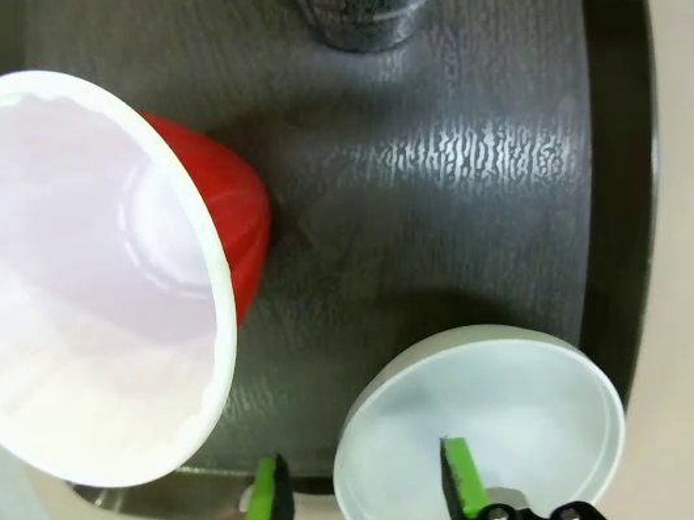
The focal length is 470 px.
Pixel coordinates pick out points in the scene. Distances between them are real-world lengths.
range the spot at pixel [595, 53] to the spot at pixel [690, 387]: 0.178 meters
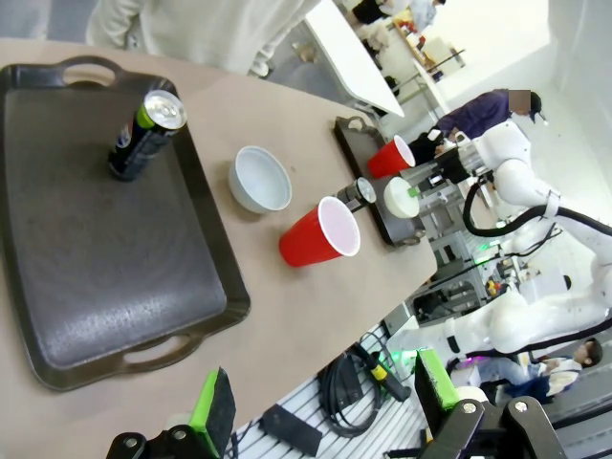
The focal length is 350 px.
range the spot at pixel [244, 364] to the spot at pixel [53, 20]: 1.803 meters
